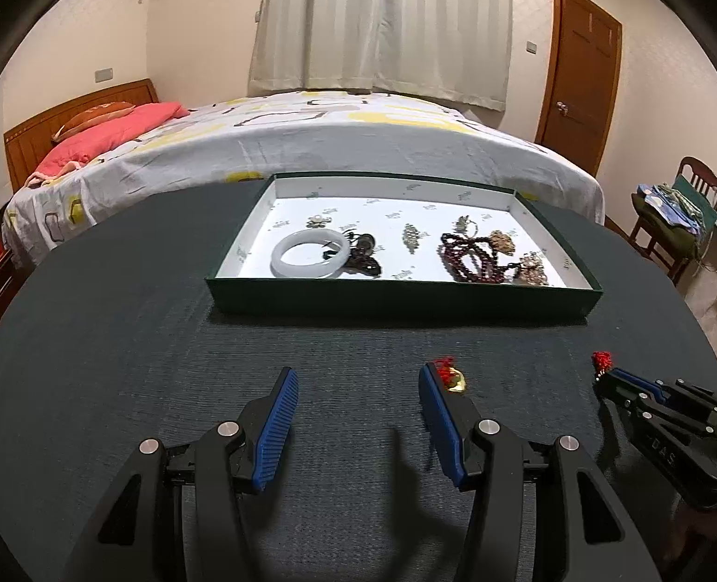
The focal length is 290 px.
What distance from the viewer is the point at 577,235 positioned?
0.37 m

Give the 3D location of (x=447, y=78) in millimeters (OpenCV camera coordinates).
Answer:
(562, -1359, 1368)

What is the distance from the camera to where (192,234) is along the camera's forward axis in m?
0.30

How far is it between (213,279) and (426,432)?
16.4 centimetres

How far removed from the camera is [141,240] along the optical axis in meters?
0.29

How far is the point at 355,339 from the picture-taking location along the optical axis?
18.9 cm

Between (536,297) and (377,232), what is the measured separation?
16.8 centimetres

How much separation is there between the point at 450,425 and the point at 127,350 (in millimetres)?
228

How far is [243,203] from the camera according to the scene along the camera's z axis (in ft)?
1.20

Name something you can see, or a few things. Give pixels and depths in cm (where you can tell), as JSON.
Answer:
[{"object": "white bangle", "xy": [309, 258]}, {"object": "green tray", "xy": [401, 302], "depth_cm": 18.9}, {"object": "chair", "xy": [666, 234]}]

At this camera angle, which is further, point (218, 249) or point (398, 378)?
point (218, 249)

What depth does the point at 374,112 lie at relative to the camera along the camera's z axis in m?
0.61

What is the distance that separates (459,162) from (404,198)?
223 millimetres

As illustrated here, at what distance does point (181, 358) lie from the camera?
6.60 inches

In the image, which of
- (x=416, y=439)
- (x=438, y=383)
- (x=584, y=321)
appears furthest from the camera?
(x=584, y=321)

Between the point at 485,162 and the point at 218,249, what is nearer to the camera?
the point at 218,249

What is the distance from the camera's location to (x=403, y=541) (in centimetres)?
9.5

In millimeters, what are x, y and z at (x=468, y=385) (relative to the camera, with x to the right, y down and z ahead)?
(70, 59, 164)
